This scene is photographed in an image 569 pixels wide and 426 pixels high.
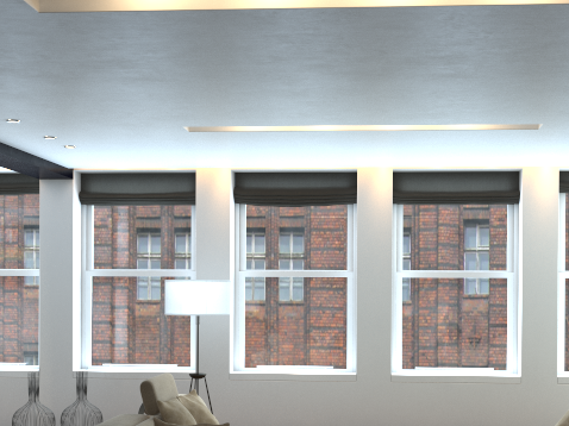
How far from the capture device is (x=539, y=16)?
211 inches

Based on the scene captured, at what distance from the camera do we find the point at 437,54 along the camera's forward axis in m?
6.22

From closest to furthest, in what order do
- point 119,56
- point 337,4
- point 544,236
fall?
point 337,4 < point 119,56 < point 544,236

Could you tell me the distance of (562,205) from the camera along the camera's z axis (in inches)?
476

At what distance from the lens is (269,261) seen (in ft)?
40.6

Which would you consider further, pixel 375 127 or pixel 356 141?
pixel 356 141

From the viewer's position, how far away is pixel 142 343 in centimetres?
1243

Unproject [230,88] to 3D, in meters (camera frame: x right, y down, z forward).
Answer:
(-0.37, -0.84, 7.33)

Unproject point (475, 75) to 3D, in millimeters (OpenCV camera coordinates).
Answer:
(1221, -873, 6817)

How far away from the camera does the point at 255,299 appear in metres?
12.3

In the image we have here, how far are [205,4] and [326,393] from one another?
7251 millimetres

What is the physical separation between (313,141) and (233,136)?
766mm

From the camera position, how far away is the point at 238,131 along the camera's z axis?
30.4ft

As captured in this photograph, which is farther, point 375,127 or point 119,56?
point 375,127

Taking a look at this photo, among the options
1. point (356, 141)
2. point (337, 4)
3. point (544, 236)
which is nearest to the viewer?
point (337, 4)

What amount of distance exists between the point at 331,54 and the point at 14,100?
2.76m

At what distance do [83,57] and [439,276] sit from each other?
21.9 feet

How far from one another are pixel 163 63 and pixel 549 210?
253 inches

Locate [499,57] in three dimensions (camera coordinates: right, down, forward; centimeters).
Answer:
(127, -91, 630)

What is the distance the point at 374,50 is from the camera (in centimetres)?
615

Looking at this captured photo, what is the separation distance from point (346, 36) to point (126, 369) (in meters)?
7.50

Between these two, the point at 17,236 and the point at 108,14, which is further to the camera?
the point at 17,236

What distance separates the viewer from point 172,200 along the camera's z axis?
1240 cm
